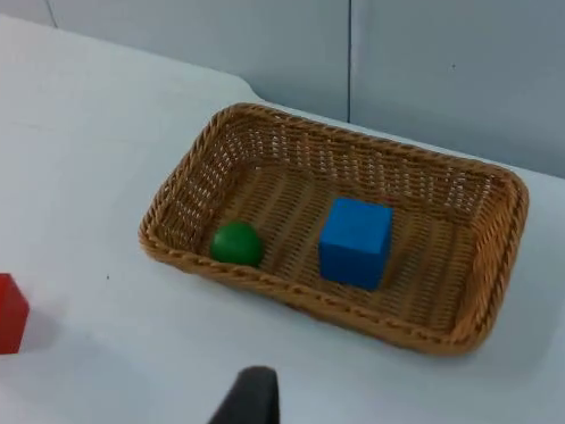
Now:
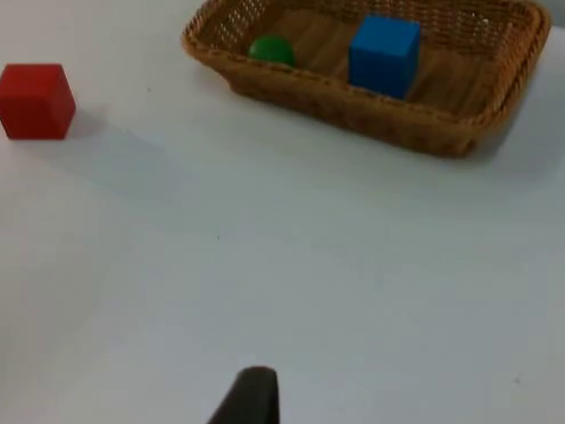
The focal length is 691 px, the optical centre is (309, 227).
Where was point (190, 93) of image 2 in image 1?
[152, 279]
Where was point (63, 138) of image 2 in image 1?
[15, 351]
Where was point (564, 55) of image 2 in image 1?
[542, 207]
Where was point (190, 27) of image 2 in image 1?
[148, 221]
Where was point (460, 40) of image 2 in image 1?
[434, 204]
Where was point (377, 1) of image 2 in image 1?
[345, 163]
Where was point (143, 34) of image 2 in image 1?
[99, 201]
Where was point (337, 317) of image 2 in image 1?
out of view
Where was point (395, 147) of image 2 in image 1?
[373, 340]
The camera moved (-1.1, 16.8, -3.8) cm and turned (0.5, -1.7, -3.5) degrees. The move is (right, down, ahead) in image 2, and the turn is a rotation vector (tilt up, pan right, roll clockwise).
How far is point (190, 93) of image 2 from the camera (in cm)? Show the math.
In image 1: (152, 279)
Lens distortion: small
With the camera's turn undone = (152, 279) rotated by (-0.5, 1.7, 3.5) degrees = (170, 276)
Disparity in y = 276 - 93 = 183 px
Pixels from centre = 276 - 227 = 49 px
Depth = (focal length · move down - pixels from centre · move ahead) / disparity = (691 · 16.8 - 49 · (-3.8)) / 183 = (11608.8 - (-186.2)) / 183 = 11795 / 183 = 64.5 cm
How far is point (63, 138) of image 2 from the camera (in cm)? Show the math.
In image 1: (15, 351)
Lens distortion: small
With the camera's turn undone = (15, 351) rotated by (-0.5, 1.7, 3.5) degrees = (31, 338)
Disparity in y = 338 - 138 = 200 px
Pixels from centre = 338 - 227 = 111 px
Depth = (focal length · move down - pixels from centre · move ahead) / disparity = (691 · 16.8 - 111 · (-3.8)) / 200 = (11608.8 - (-421.8)) / 200 = 12030.6 / 200 = 60.2 cm
